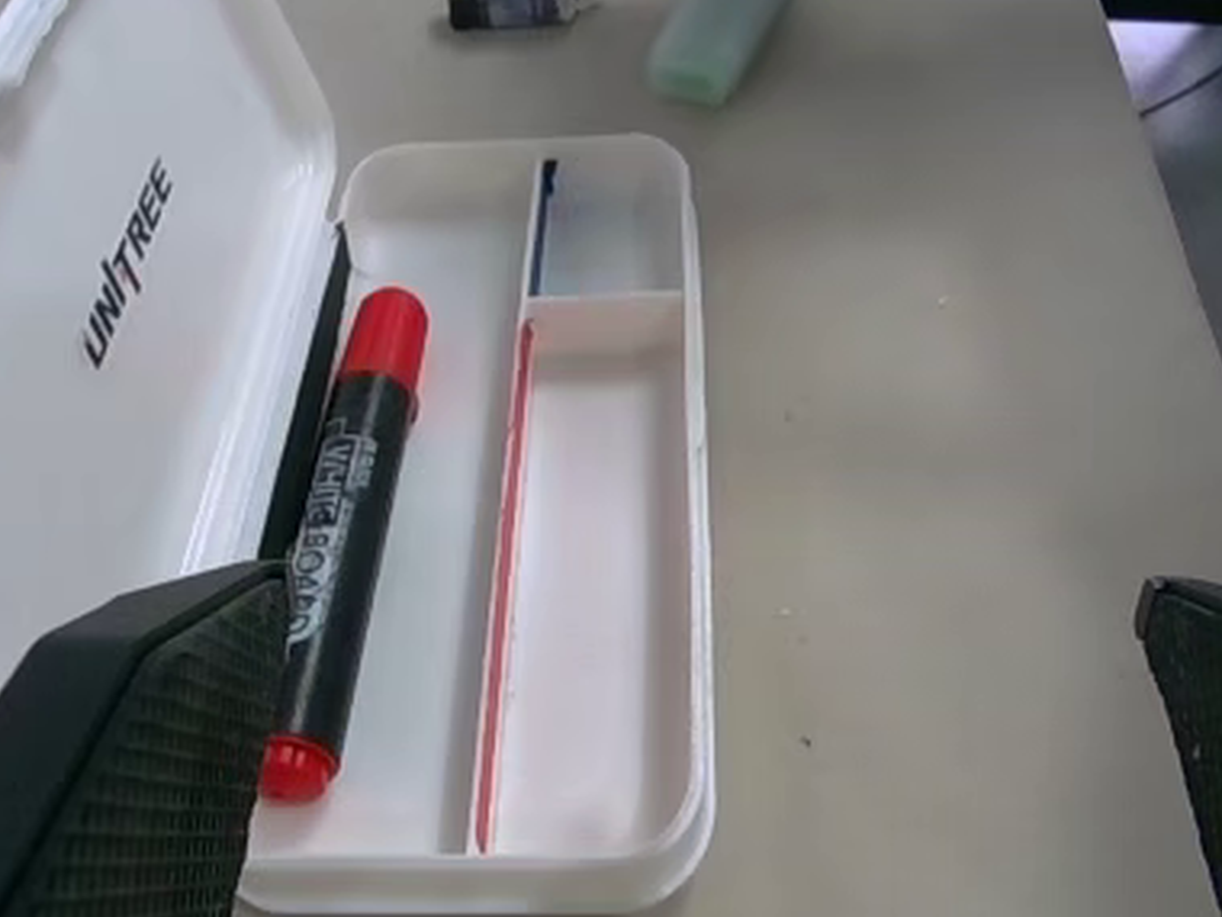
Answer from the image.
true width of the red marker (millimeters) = 15
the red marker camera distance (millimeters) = 226
